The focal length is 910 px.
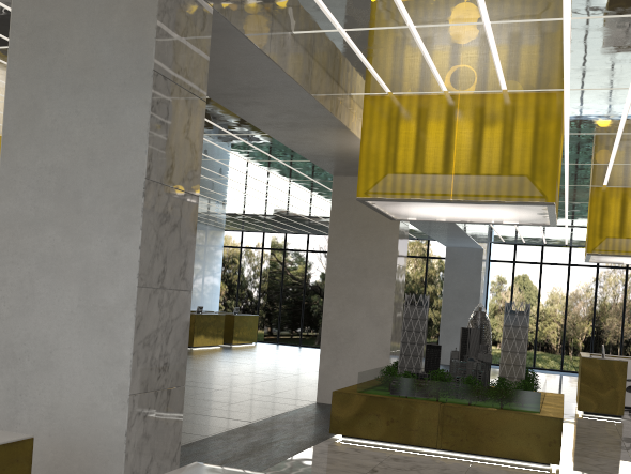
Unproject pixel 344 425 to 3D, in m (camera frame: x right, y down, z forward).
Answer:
(0.47, 3.25, 15.96)

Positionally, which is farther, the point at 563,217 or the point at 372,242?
the point at 563,217

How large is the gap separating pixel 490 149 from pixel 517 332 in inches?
163

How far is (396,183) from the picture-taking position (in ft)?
51.8

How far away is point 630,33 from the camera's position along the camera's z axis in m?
12.2

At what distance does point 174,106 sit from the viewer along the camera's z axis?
8.89m

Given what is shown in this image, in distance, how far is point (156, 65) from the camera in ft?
27.7

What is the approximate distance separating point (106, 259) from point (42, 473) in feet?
7.07

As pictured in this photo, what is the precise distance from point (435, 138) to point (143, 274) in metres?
8.34

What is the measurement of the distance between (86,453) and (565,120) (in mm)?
12174

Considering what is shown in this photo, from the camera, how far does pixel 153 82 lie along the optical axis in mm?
8392

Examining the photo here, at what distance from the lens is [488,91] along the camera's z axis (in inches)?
610

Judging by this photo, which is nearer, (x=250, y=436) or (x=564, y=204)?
(x=250, y=436)

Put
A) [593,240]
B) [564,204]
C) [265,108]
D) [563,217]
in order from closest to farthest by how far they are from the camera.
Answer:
[265,108] < [593,240] < [564,204] < [563,217]

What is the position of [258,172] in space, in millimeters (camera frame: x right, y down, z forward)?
(-1648, -1818, 26229)

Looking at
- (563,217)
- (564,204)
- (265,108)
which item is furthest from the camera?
(563,217)

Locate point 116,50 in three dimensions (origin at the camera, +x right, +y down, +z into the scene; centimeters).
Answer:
(-186, -175, 849)

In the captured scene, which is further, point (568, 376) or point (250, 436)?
point (568, 376)

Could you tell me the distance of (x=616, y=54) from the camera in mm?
13112

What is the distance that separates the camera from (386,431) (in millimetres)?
15790

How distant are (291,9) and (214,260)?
123 feet

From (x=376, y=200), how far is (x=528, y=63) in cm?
337

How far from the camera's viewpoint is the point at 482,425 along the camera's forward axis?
1544cm
